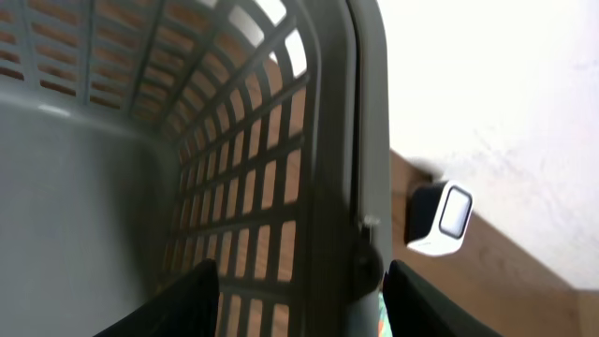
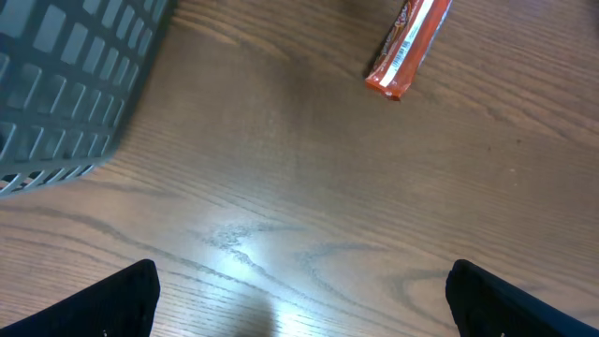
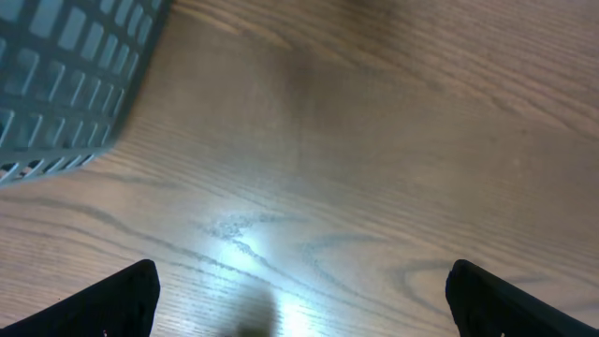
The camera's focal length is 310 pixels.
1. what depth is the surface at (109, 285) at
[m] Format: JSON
{"answer_m": 0.074}
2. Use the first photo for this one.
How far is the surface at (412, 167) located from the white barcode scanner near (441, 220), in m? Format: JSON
{"answer_m": 0.141}
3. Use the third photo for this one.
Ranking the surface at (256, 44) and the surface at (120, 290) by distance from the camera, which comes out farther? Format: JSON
{"answer": "surface at (256, 44)"}
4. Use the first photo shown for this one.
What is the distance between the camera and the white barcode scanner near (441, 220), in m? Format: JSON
{"answer_m": 0.501}
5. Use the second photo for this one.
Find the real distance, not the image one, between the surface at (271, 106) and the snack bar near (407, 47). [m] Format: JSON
{"answer_m": 0.161}
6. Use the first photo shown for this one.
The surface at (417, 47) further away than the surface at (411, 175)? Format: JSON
{"answer": false}
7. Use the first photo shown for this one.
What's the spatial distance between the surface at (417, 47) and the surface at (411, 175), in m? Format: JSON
{"answer_m": 0.285}
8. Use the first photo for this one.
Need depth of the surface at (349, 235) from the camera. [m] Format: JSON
{"answer_m": 0.103}
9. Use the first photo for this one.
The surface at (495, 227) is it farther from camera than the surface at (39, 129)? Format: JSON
{"answer": true}
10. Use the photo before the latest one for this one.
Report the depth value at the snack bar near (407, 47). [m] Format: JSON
{"answer_m": 0.326}
